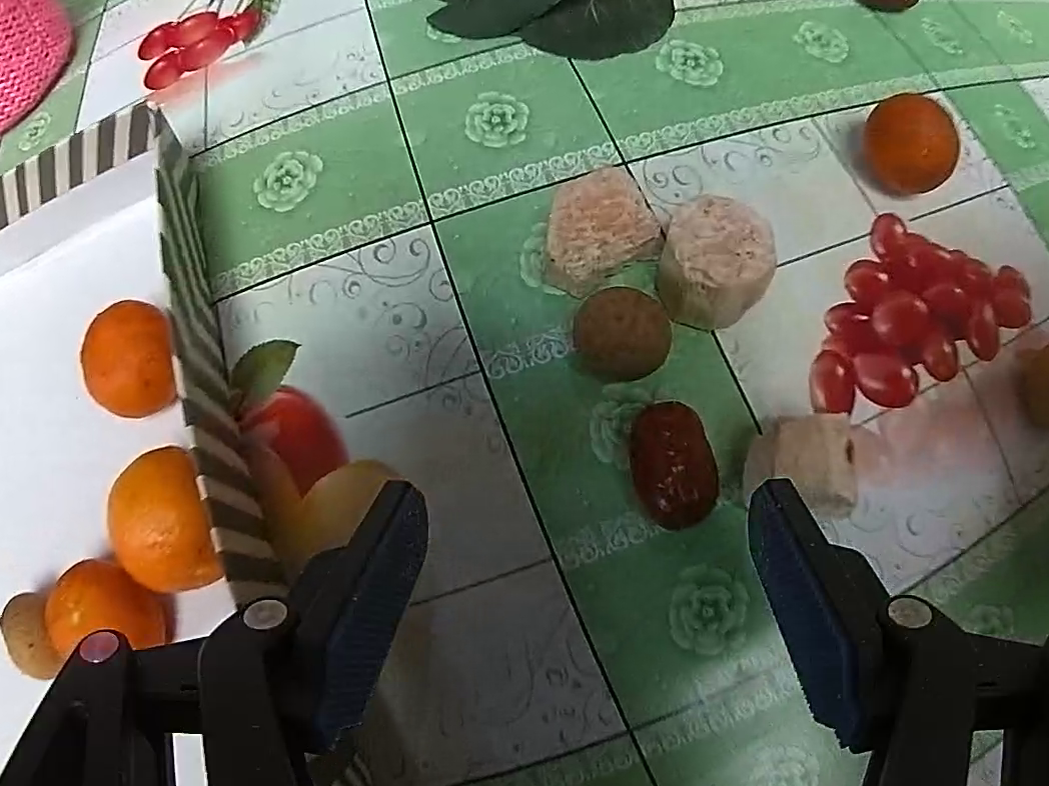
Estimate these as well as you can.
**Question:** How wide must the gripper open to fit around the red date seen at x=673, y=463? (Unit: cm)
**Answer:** Around 1.9 centimeters, I'd say.

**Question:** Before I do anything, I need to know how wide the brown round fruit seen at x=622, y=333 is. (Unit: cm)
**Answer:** Just about 2.3 centimeters.

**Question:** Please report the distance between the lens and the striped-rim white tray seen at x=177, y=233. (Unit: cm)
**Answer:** Roughly 13.1 centimeters.

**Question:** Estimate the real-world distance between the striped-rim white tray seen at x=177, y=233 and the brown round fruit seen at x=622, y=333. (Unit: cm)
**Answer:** Estimated: 11.5 centimeters.

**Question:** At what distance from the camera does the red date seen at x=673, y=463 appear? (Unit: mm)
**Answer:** It's about 131 millimeters away.

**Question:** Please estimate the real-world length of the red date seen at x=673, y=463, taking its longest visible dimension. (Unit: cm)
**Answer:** 2.9 centimeters.

